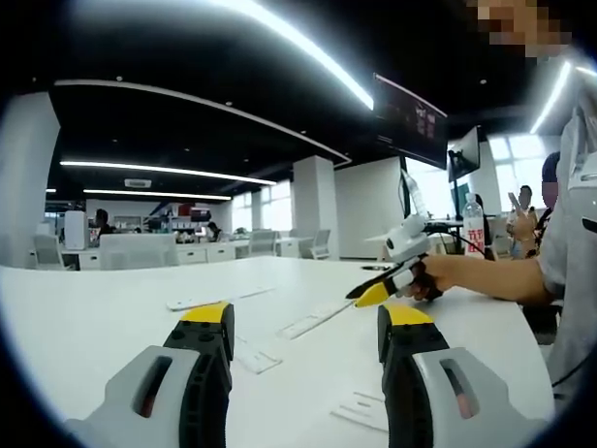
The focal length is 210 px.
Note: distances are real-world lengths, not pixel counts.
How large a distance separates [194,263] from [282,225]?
3870 mm

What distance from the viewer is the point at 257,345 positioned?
0.807 ft

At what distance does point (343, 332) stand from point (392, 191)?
493.1 centimetres

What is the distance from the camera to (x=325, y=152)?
4793mm

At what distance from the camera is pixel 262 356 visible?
21.9 centimetres

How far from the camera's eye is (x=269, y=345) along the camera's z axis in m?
0.246

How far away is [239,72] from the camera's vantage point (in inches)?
78.33

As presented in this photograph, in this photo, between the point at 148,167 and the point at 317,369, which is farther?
the point at 148,167

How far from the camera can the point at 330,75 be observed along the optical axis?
7.108ft

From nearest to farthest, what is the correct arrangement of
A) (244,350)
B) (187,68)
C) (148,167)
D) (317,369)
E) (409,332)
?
1. (409,332)
2. (317,369)
3. (244,350)
4. (187,68)
5. (148,167)

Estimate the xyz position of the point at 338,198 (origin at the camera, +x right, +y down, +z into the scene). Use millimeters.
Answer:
(1096, -701, 5518)

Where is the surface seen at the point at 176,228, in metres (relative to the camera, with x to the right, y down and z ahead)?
(-3.694, 0.138, 5.469)

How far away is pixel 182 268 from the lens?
85.8 centimetres

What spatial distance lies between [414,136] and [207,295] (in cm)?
108.7

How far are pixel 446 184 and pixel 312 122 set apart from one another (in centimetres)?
313.3

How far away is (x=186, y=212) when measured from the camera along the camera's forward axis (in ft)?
18.448

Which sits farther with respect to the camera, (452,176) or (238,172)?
(238,172)

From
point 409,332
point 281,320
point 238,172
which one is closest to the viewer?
point 409,332

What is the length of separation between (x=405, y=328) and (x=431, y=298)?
1.061 feet

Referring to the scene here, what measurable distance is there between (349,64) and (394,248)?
2.515 metres

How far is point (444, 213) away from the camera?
142.07 inches

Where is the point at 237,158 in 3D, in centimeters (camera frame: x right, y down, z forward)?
(-145.9, -156.5, 462.2)

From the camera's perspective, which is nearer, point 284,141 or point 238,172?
point 284,141
